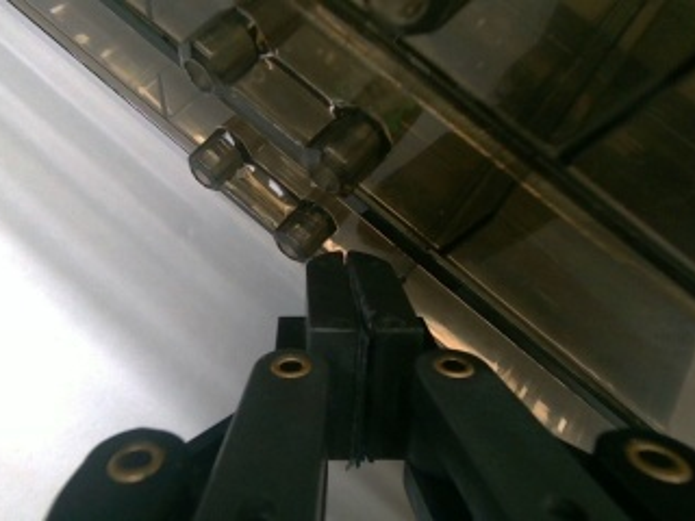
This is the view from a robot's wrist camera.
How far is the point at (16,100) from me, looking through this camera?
About 11.3 centimeters from the camera.
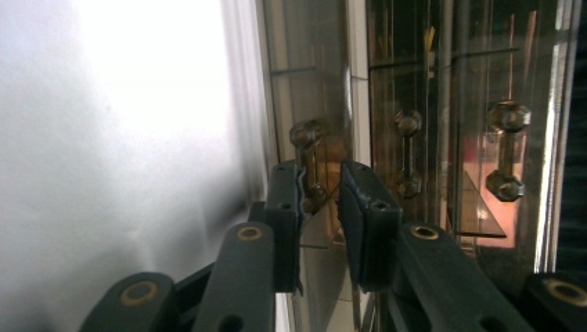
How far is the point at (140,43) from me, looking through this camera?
About 6.6 centimeters from the camera.
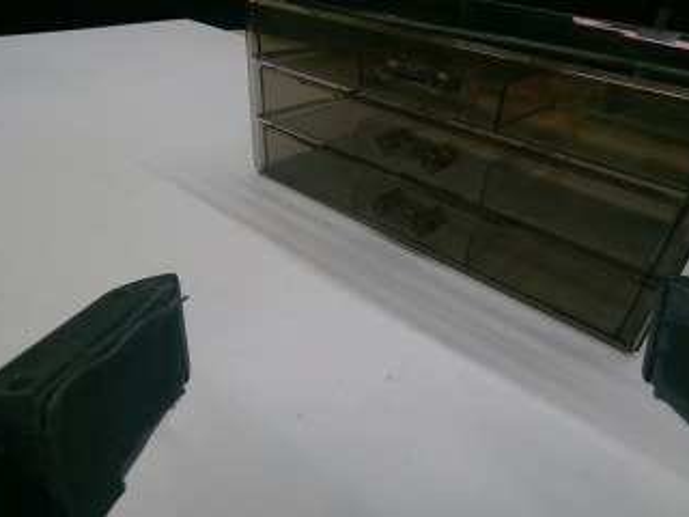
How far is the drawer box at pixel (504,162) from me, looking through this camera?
About 18.9 centimeters from the camera.
